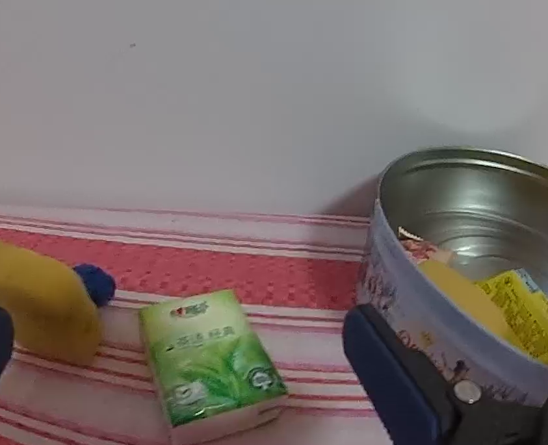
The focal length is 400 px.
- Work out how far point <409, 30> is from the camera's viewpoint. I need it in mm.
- 273 mm
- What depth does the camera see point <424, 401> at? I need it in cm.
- 7.4 cm
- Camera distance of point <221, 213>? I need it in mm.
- 333 mm
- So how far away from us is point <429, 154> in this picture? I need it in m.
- 0.289 m
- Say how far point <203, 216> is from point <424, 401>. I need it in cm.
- 27.1 cm
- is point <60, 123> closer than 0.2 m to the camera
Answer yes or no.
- no
